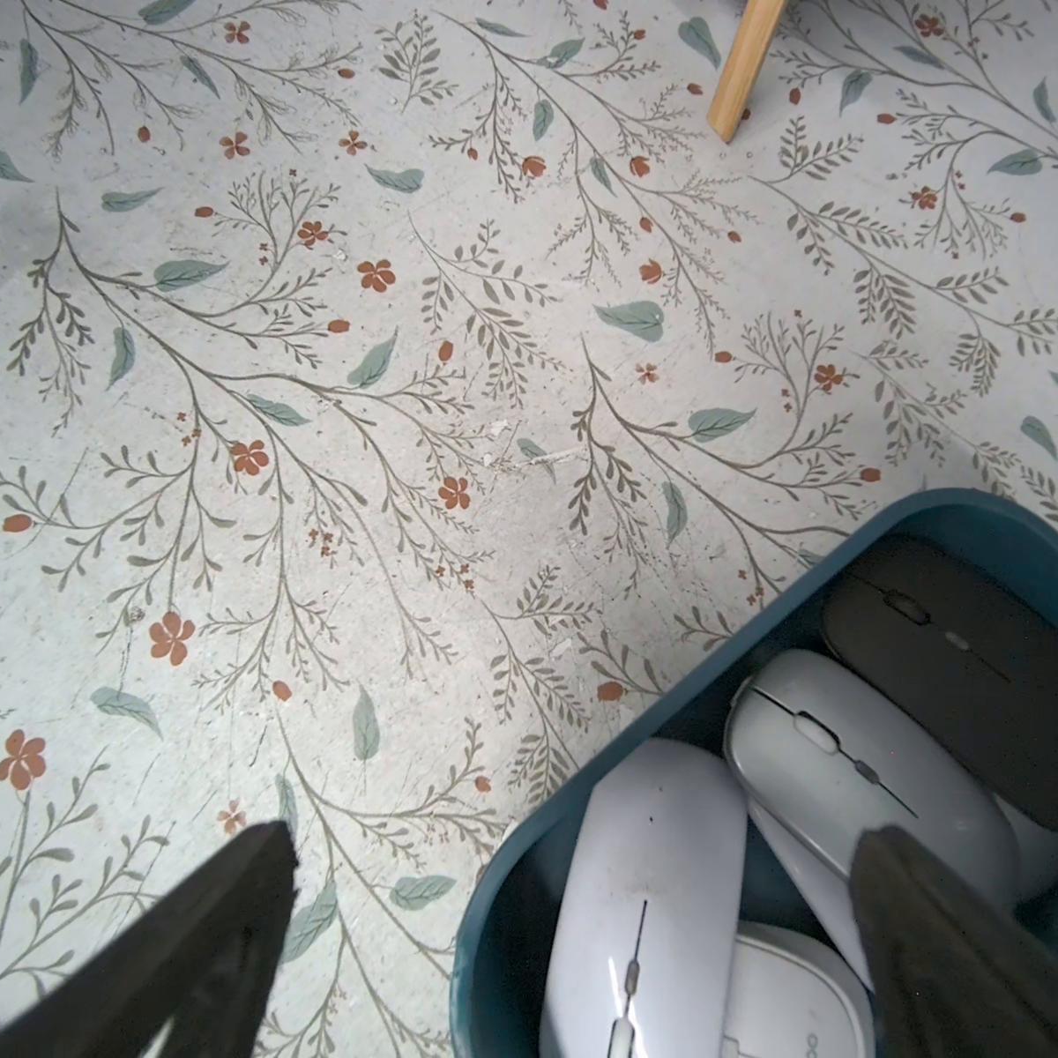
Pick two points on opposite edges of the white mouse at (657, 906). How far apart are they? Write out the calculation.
Real size ≈ 5.7 cm
Edge pixels: (564, 893), (736, 917)
Size in pixels = √((736 − 564)² + (917 − 893)²) = 174 px
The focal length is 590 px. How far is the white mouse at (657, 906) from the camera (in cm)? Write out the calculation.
Depth = focal length × real size ÷ size in pixels = 590 × 5.7 ÷ 174 = 19.3 cm
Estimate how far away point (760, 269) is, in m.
0.292
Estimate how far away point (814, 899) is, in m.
0.213
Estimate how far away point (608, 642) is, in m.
0.249
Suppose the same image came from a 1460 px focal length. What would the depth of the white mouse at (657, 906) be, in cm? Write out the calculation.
Depth = focal length × real size ÷ size in pixels = 1460 × 5.7 ÷ 174 = 47.8 cm
